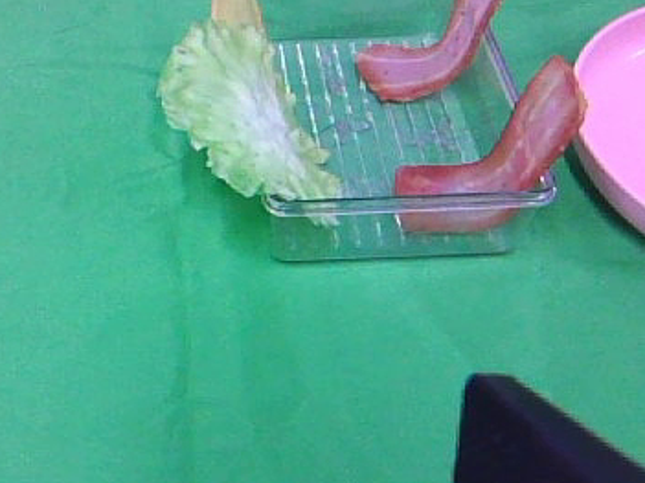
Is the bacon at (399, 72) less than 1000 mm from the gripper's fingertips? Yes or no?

yes

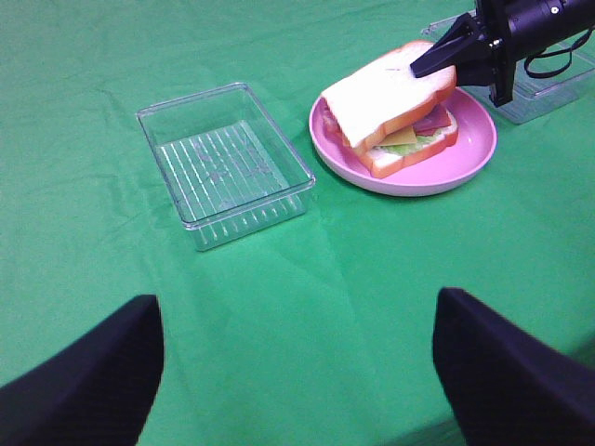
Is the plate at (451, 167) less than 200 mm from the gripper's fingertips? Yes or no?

no

